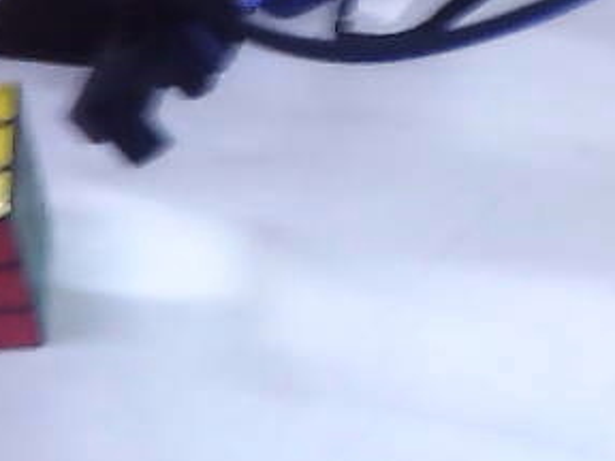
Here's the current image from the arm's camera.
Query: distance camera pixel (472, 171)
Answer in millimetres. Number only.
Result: 370
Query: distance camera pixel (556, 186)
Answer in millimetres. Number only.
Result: 367
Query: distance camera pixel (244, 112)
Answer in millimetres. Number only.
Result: 385
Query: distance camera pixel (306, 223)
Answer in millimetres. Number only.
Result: 348
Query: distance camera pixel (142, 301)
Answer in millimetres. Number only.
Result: 320
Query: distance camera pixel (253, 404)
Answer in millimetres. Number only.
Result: 295
